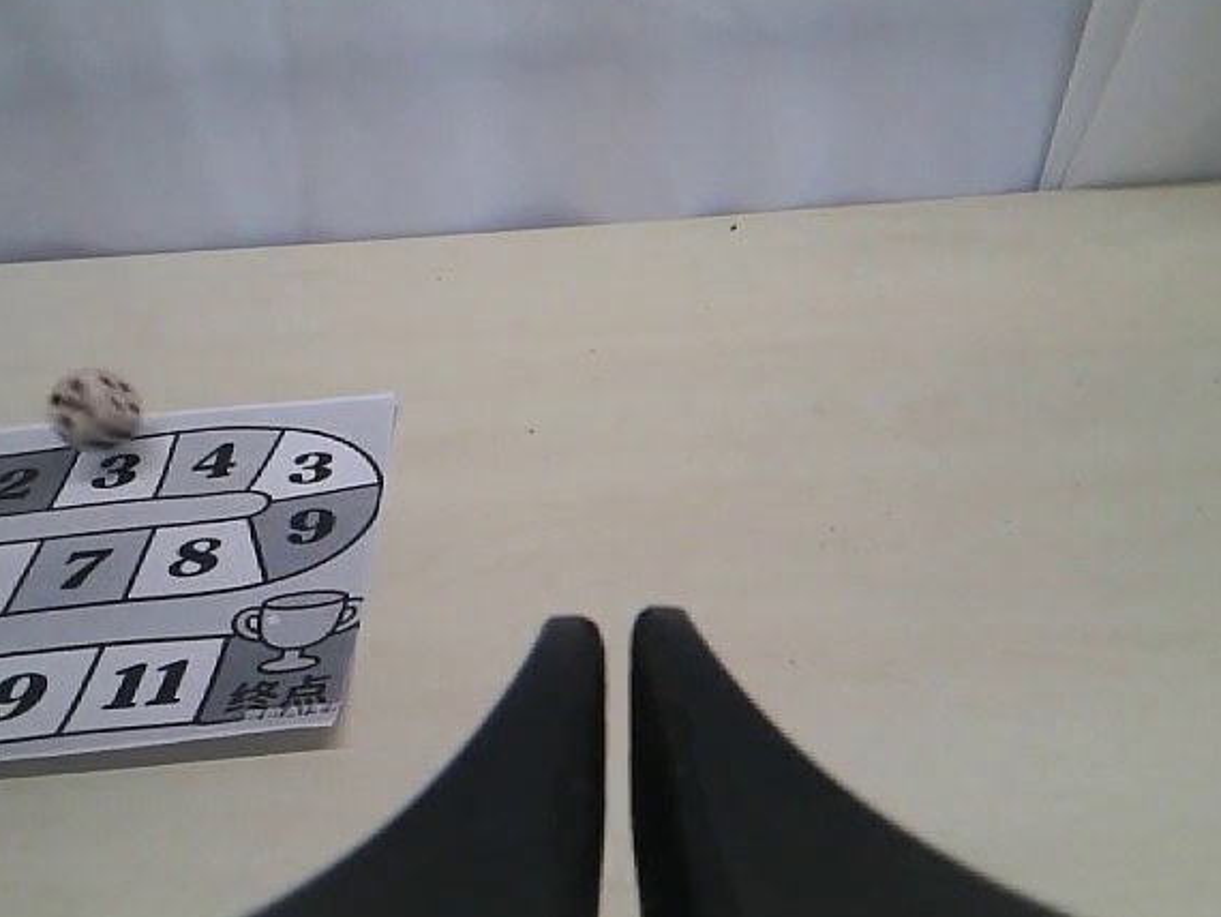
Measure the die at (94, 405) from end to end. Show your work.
True size ≈ 3.9 cm
Endpoints: (94, 369), (94, 448)
Apparent size = 448 - 369 = 79 px
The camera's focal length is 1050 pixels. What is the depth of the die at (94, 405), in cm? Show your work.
Distance = focal length · true size / apparent size = 1050 · 3.9 / 79 = 51.8 cm
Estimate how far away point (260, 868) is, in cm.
31.3
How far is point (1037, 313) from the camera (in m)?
0.549
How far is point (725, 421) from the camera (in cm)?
48.7
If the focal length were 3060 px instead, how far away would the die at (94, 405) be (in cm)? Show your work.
Distance = focal length · true size / apparent size = 3060 · 3.9 / 79 = 151.1 cm
